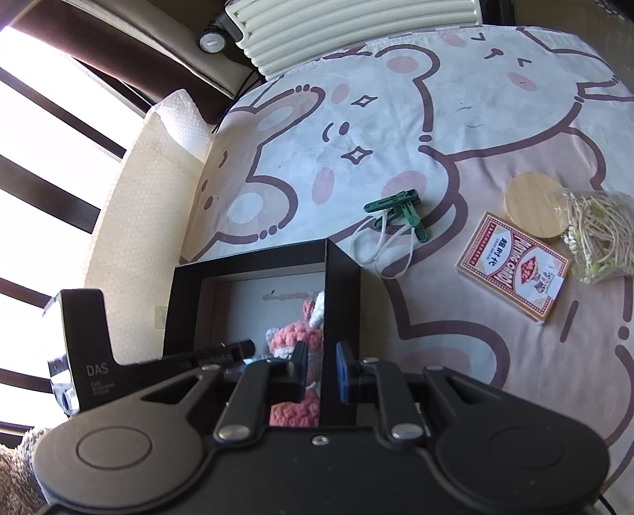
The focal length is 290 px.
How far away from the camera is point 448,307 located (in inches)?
8.96

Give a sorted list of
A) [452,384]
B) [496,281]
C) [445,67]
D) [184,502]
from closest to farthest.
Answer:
[184,502], [452,384], [496,281], [445,67]

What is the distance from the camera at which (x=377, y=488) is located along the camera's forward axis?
4.1 centimetres

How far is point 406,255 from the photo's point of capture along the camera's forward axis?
0.255 metres

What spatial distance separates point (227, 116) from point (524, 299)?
1.789 feet

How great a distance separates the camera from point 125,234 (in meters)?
0.325

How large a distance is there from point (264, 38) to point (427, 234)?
41.7 cm

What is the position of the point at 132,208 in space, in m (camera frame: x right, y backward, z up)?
(-0.268, -0.334, 0.094)

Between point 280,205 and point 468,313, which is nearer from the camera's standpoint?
point 468,313

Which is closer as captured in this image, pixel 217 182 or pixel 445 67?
pixel 445 67

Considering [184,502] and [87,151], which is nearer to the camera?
[184,502]

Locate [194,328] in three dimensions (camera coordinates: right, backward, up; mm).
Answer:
(-153, -313, -59)

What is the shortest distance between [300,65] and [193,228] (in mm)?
337

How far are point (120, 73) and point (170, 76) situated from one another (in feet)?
0.314

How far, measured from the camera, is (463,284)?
8.94 inches

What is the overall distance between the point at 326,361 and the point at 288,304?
108 mm

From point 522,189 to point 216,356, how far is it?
0.917ft

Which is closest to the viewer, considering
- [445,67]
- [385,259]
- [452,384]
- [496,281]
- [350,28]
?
[452,384]

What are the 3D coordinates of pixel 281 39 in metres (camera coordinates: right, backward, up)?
(-0.076, -0.363, 0.391)

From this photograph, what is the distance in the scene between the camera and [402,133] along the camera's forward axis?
11.65 inches

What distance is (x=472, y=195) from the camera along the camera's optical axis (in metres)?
0.243

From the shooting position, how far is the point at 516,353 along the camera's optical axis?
193 mm

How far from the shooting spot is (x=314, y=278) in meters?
0.289
